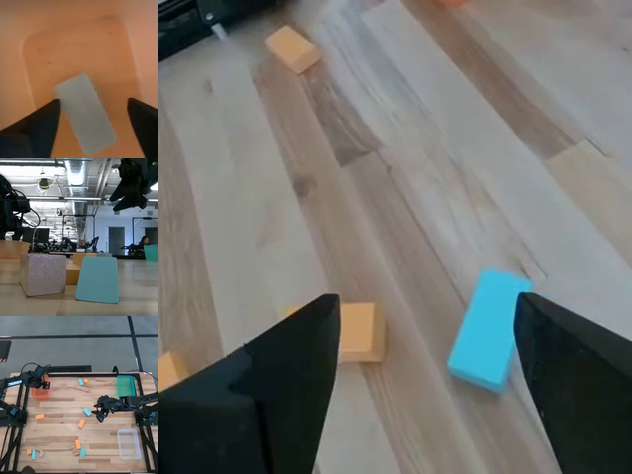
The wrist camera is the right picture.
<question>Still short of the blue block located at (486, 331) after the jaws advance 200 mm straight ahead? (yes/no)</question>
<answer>no</answer>
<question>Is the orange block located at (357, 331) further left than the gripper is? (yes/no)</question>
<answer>yes</answer>
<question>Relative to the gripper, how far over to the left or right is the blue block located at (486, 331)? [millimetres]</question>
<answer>42 to the right</answer>
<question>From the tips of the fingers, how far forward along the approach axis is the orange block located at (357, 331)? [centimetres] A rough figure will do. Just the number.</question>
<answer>12</answer>
